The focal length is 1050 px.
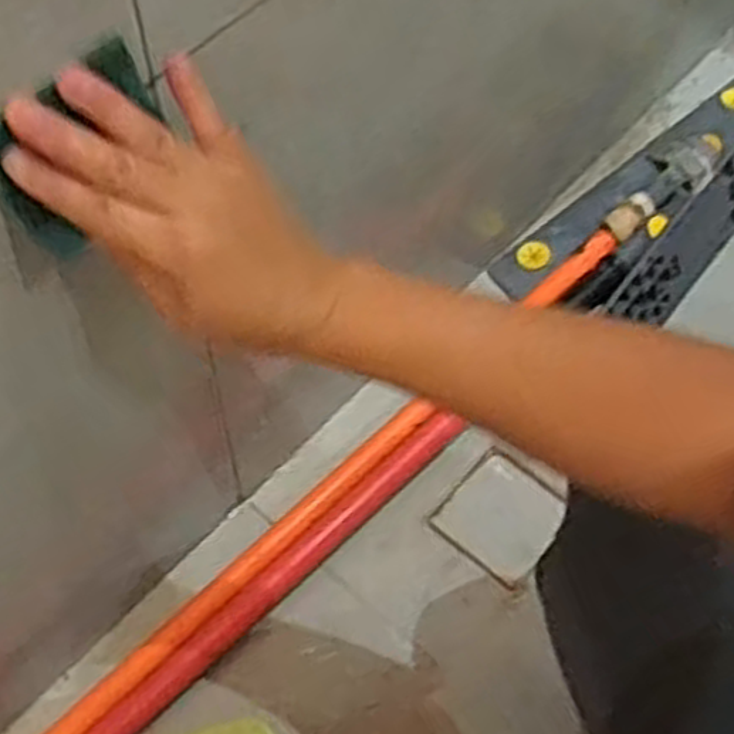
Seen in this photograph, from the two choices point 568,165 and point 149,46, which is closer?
point 149,46

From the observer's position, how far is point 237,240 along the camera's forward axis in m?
0.444

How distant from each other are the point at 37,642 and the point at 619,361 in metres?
0.518

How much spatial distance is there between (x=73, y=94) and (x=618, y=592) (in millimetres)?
372

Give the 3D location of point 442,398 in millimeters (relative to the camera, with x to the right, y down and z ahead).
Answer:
(33, 14, 460)

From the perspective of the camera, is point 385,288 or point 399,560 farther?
point 399,560

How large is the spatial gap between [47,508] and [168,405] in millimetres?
105

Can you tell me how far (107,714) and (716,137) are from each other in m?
0.805

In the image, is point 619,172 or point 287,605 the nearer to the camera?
point 287,605

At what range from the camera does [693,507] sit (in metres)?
0.425

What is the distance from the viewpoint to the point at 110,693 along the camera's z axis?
2.545ft

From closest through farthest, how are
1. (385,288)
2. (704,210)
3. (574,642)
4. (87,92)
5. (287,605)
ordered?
(87,92)
(385,288)
(574,642)
(287,605)
(704,210)

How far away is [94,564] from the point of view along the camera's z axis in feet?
2.527

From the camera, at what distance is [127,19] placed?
1.390 ft

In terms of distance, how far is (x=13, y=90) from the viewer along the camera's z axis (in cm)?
39.5

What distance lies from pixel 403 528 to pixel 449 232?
0.268 metres

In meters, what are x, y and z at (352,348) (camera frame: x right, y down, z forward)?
(-0.006, -0.008, 0.457)

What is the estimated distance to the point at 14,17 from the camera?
378mm

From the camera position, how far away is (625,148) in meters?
1.075

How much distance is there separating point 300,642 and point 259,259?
488 mm

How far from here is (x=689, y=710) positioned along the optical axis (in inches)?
20.53

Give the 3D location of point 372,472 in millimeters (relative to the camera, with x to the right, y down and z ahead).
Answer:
(5, 89, 879)

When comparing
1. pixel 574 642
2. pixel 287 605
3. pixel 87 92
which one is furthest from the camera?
pixel 287 605
